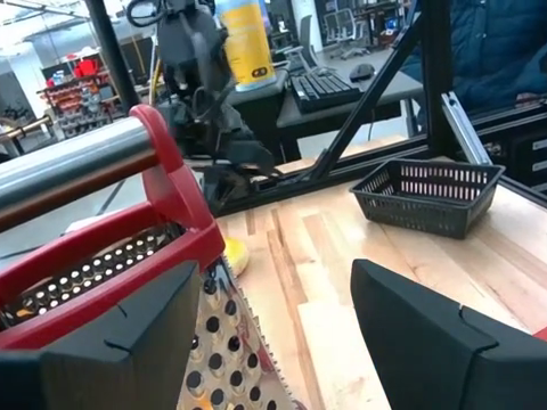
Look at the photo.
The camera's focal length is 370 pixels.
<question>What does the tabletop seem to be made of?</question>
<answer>It seems to be made of light-coloured wood.</answer>
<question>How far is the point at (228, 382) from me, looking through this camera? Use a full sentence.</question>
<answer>The point at (228, 382) lies at roughly 17.5 cm from the camera.</answer>
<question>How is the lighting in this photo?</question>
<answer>Bright, with a washed-out background.</answer>
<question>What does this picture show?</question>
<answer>A gripper's dark fingers are near a metal grater with a red frame above a wooden tabletop, with a black basket, a keyboard and a workshop or office area beyond.</answer>
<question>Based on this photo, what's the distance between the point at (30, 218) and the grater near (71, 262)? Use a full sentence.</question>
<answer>The distance from the point at (30, 218) to the grater near (71, 262) is 5.9 cm.</answer>
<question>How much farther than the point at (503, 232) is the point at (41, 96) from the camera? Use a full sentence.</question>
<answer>The point at (41, 96) is more remote from the camera than the point at (503, 232) by 365.4 cm.</answer>
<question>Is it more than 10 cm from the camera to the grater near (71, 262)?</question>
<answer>yes</answer>
